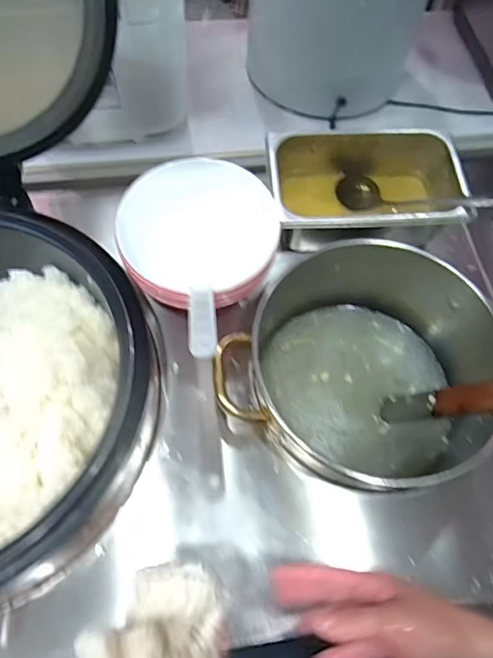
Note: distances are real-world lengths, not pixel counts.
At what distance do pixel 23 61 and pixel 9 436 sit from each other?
41.3cm

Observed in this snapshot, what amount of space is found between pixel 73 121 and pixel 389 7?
51.0 centimetres

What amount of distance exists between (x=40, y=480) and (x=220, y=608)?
11.05 inches

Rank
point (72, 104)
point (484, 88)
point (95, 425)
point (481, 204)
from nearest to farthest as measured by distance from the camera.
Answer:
point (72, 104) < point (95, 425) < point (481, 204) < point (484, 88)

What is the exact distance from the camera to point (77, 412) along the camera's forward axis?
59.8cm

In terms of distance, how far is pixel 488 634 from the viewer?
32.8cm

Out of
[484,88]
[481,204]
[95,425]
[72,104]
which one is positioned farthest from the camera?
[484,88]

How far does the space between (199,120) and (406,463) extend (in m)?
0.621

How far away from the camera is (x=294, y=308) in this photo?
0.760m

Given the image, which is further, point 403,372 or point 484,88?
point 484,88

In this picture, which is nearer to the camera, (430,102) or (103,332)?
(103,332)

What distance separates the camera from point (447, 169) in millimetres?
704

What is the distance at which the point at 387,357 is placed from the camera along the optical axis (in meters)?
0.735

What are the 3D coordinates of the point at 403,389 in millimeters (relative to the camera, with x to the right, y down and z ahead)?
(226, 87, 718)

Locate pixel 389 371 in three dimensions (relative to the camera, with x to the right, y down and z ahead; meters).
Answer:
(0.210, 0.062, 0.728)

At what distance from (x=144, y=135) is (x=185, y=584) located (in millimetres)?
651

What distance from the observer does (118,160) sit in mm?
801

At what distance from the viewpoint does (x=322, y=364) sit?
72.1 cm

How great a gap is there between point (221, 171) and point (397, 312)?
0.331m

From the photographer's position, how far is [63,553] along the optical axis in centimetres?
52.9

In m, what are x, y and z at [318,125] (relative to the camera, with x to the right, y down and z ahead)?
(0.118, -0.331, 0.811)

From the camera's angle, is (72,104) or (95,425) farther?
(95,425)

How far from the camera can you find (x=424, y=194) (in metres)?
0.758
